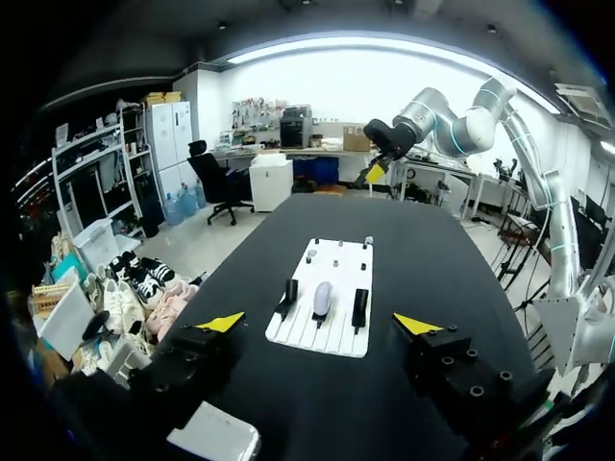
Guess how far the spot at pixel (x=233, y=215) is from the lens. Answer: 7.6 feet
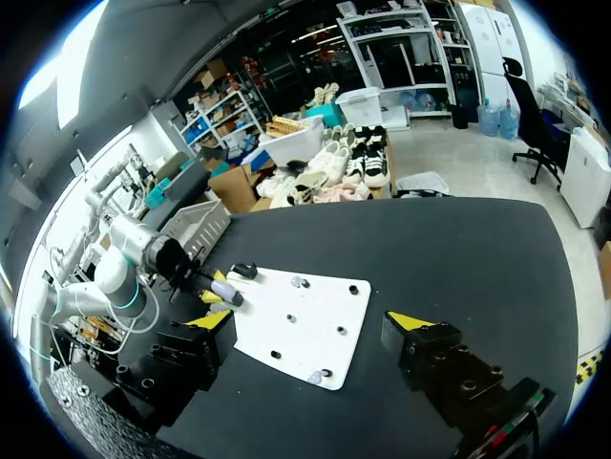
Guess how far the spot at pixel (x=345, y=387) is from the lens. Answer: 0.6 feet
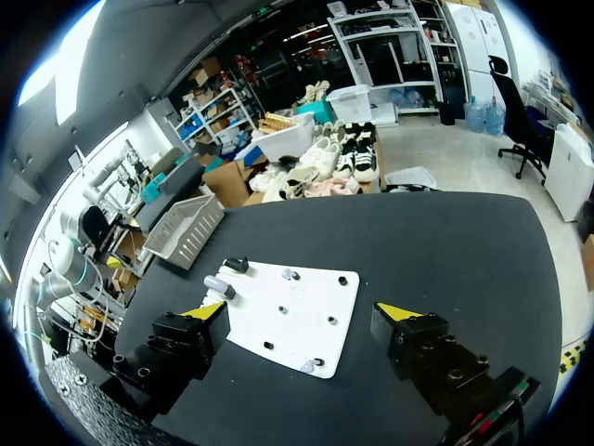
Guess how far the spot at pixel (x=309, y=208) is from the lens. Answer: 1.4 feet
